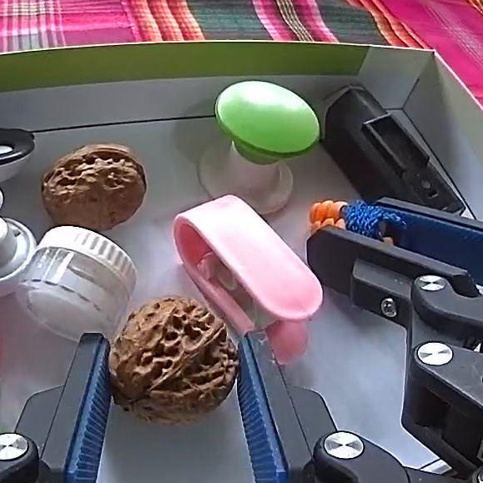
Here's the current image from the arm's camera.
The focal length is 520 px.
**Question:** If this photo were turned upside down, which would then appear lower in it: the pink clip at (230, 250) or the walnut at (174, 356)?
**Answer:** The pink clip

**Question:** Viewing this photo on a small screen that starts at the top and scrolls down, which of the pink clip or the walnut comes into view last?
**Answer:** The walnut

